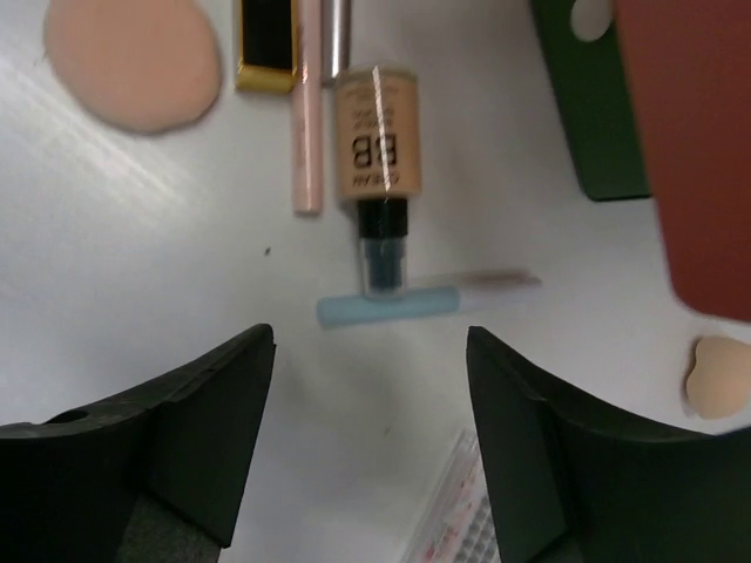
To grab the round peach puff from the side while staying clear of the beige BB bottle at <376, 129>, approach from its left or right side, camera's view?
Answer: Left.
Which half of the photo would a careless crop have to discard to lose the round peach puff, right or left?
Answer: Left.
